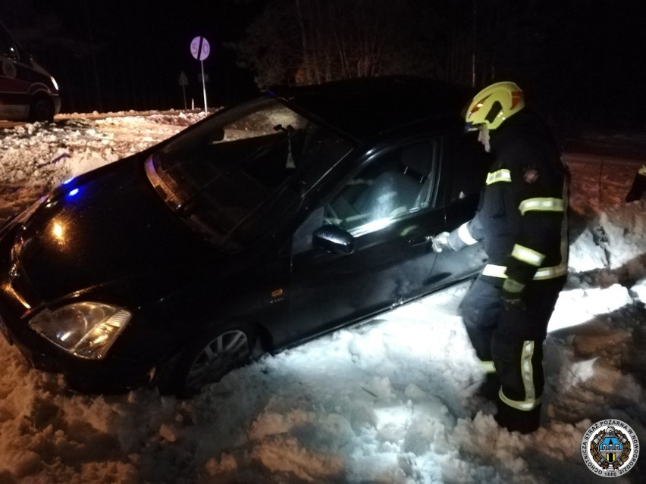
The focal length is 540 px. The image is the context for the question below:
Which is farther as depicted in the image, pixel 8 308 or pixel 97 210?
pixel 97 210

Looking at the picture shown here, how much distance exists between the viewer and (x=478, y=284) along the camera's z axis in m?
3.19

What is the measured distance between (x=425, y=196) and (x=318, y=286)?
1.01 m

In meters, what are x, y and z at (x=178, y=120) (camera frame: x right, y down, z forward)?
(-3.85, -3.25, 14.38)

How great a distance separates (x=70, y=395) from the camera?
9.86 ft

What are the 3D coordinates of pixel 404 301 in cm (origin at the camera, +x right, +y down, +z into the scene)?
(59, 43, 388)

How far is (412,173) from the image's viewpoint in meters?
3.70

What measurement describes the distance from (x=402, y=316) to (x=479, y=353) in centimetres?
86

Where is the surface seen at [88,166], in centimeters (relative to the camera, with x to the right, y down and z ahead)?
(-318, -103, 731)

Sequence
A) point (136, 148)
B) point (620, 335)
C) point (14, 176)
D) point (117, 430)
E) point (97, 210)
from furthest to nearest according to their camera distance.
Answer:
point (136, 148)
point (14, 176)
point (620, 335)
point (97, 210)
point (117, 430)

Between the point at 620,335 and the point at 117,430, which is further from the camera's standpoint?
the point at 620,335

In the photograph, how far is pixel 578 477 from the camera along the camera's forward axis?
2.84 meters

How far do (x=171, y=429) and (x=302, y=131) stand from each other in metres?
2.06

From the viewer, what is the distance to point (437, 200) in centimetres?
370

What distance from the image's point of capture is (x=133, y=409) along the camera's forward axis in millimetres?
2930

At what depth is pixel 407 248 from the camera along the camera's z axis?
11.9 feet

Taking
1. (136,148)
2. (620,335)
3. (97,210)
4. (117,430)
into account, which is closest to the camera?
(117,430)

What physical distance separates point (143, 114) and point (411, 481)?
1473cm

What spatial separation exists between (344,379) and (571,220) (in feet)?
12.5

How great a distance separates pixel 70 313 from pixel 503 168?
2321mm

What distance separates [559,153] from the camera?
282cm

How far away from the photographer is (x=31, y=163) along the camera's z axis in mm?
7410

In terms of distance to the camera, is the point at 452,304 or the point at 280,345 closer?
the point at 280,345
